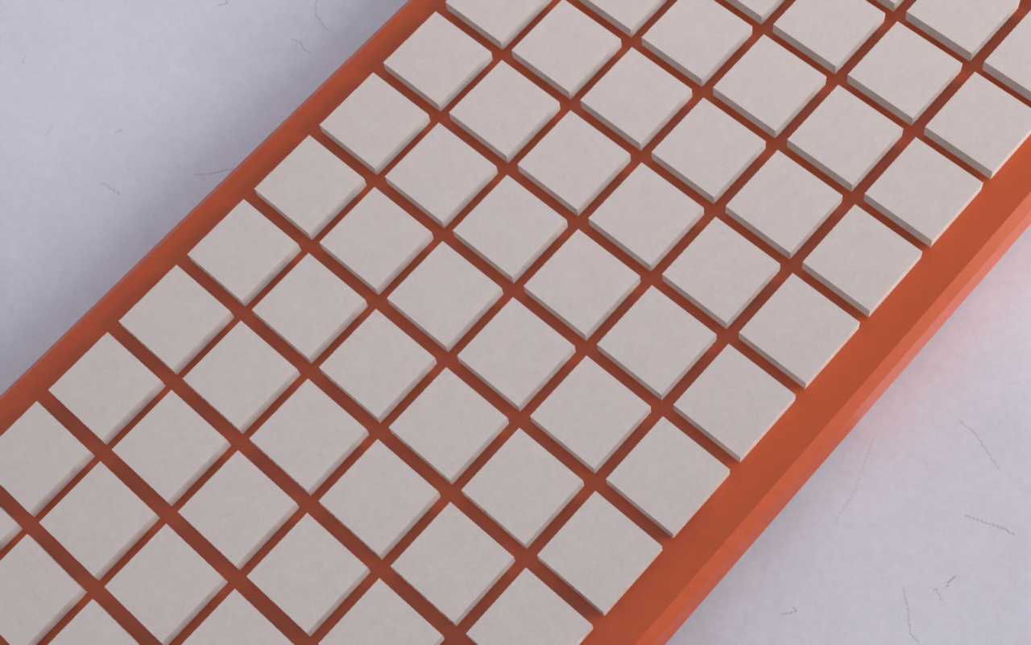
<question>Estimate how far from the lens the point at (739, 70) is.</question>
<answer>Around 34.5 centimeters.</answer>
<question>What depth does the camera see the point at (987, 187) at?</question>
<answer>Around 33.2 centimeters.</answer>
<question>The point at (681, 547) is how far from the point at (329, 81)?</question>
<answer>Around 12.4 centimeters.</answer>
<question>Which one is deeper in the image, the point at (329, 81) or the point at (681, 547)?</question>
<answer>The point at (329, 81).</answer>
<question>What distance separates the point at (516, 543) from the camera?</question>
<answer>Around 31.4 centimeters.</answer>
<question>So how far away from us is the point at (955, 543) in this picture?</question>
<answer>Around 31.9 centimeters.</answer>
<question>What's the distance to the point at (151, 641) from the camera position?</question>
<answer>Around 31.4 centimeters.</answer>
<question>Based on this photo, what's the distance between the point at (151, 641) and the point at (987, 187)?</question>
<answer>Around 18.1 centimeters.</answer>
